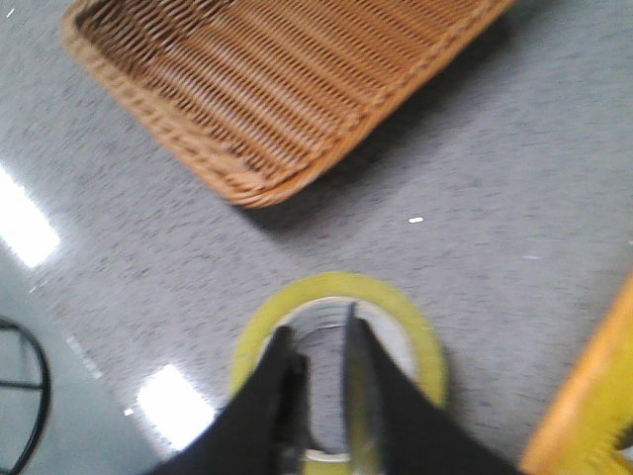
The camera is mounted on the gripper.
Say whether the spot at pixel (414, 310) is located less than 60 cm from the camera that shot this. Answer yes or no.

Yes.

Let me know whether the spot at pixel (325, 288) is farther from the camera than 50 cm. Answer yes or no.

No.

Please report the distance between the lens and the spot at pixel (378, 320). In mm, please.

270 mm.

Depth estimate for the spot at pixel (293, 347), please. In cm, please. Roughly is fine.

10 cm.

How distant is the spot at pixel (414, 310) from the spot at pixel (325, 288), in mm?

50 mm.

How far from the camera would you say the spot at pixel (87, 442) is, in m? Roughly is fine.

1.08 m.

